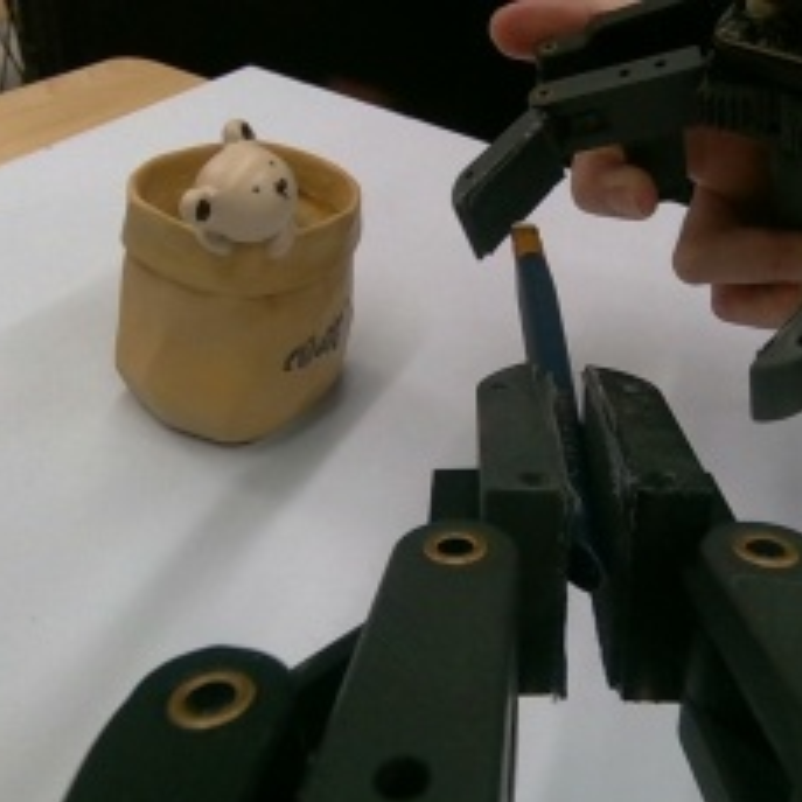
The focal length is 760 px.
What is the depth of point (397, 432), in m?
0.286
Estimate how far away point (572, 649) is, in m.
0.230
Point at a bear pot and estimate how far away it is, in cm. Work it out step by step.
Pixel: (236, 292)
Endpoints: (123, 272), (353, 293)
Size in pixels = sqrt((353 - 123)^2 + (293 - 272)^2) = 231 px
Physical size: about 7.3 cm
Distance = focal length * physical size / size in pixels = 760 * 7.3 / 231 = 24.0 cm
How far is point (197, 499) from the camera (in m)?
0.243
